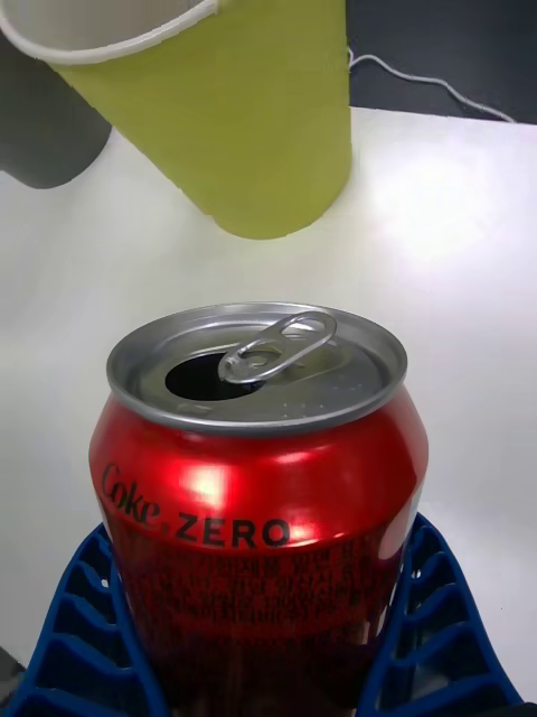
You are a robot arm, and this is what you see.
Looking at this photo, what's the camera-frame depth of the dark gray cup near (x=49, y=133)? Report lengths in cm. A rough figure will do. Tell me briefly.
About 47 cm from the camera.

